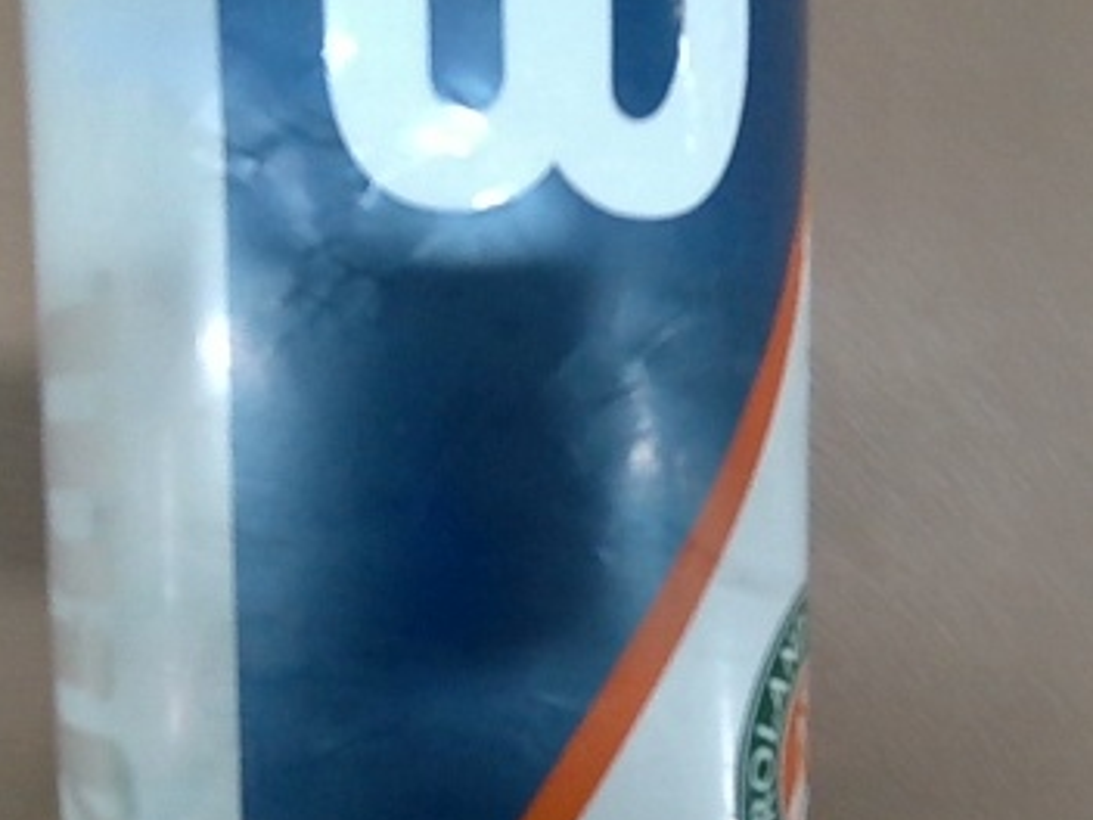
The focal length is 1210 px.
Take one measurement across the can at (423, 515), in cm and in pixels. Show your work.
Actual span ~ 6.2 cm
Edges: (51, 515), (805, 515)
Span in pixels = 805 - 51 = 754 px
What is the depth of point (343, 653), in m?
0.09
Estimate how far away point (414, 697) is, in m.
0.09
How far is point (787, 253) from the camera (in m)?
0.10
